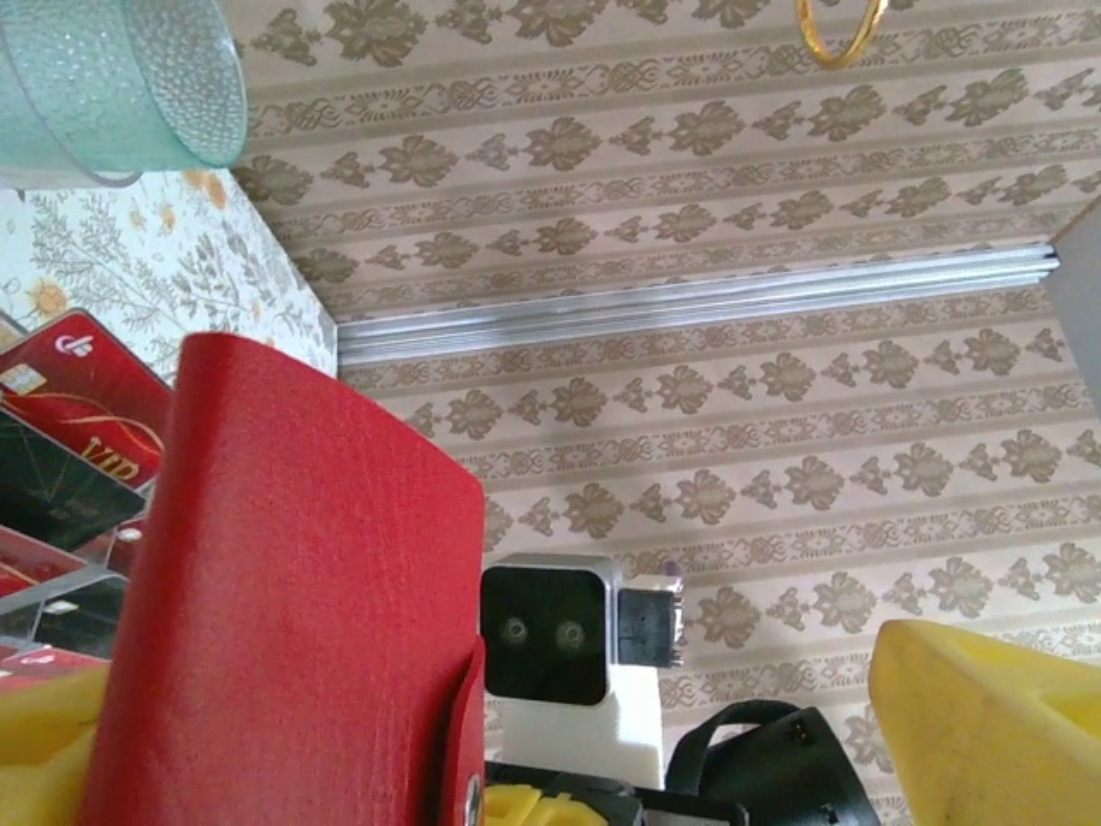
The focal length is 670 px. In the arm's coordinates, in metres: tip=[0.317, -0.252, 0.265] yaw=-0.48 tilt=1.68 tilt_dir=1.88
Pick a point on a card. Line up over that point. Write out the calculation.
Card: pixel (74, 382)
Spot straight below the gripper: (422, 683)
Gap right in the image ≈ -0.107 m
Gap up in the image ≈ 0.098 m
Image right, in the arm's axes = (cos(yaw), sin(yaw)) = (cos(-0.48), sin(-0.48)) = (0.887, -0.462)
Image up, in the arm's axes = (-sin(yaw), cos(yaw)) = (0.462, 0.887)
Move = gap right × image right + gap up × image up = -0.107 × (0.887, -0.462) + 0.098 × (0.462, 0.887) = (-0.050, 0.136) m
New position = tip + move = (0.317, -0.252) + (-0.050, 0.136) = (0.267, -0.116) m
Distance to move = √((-0.050)² + 0.136²) = 0.145 m
Lined up to begin with (within 0.02 m)? 0.145 ≥ 0.02, so no
